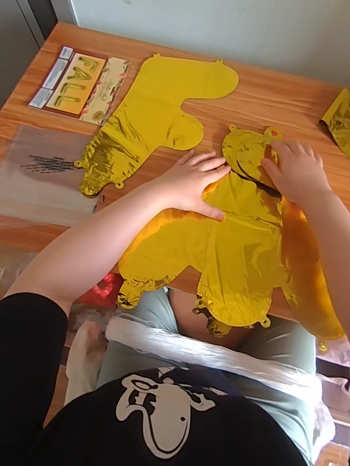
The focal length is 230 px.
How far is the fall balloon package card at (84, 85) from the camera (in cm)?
50.7
